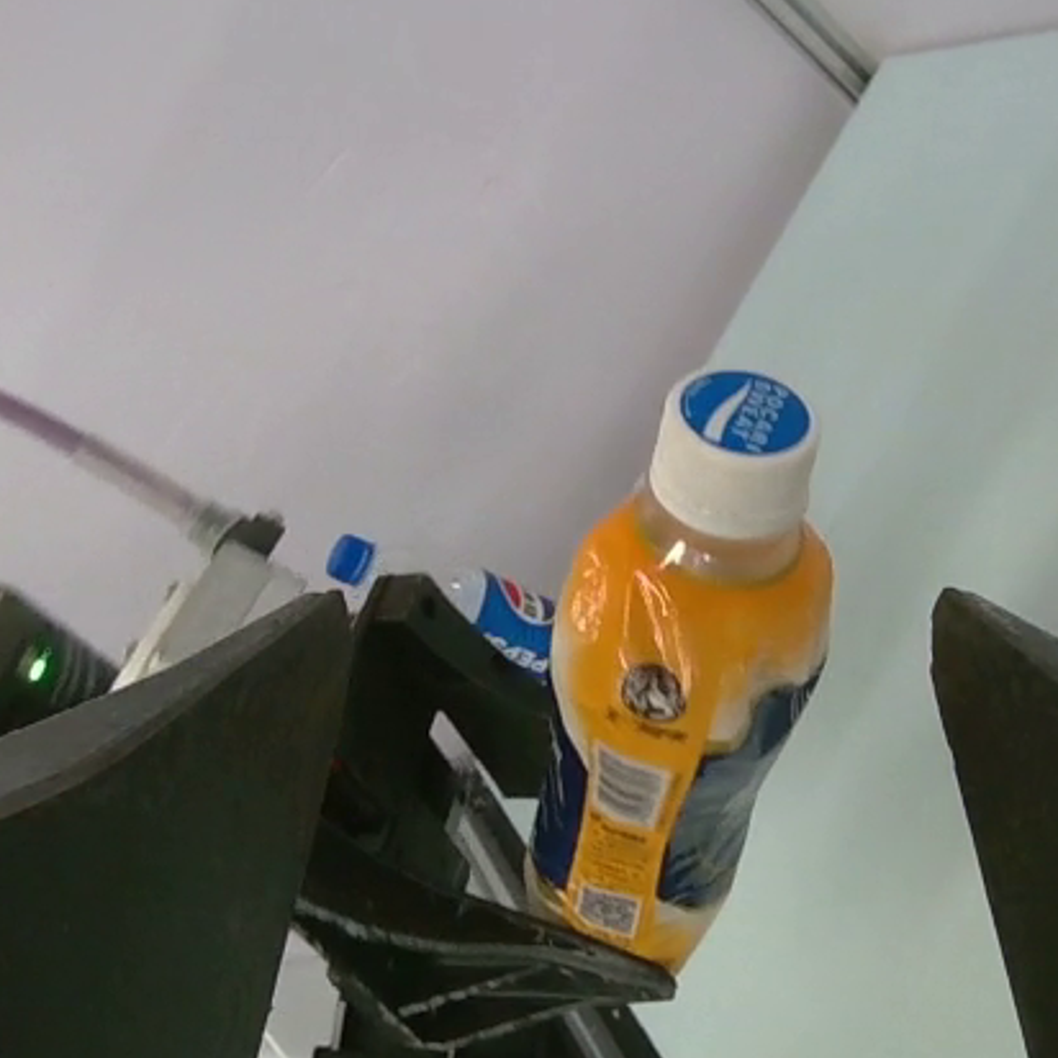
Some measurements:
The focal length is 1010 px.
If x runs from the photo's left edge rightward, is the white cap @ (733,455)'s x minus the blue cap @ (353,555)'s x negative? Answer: No.
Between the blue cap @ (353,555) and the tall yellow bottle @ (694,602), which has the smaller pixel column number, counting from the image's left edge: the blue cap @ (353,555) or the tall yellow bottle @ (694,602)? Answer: The blue cap.
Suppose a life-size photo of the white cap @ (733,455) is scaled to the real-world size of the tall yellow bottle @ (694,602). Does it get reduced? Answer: No.
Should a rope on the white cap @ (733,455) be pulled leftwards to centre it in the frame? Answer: Yes.
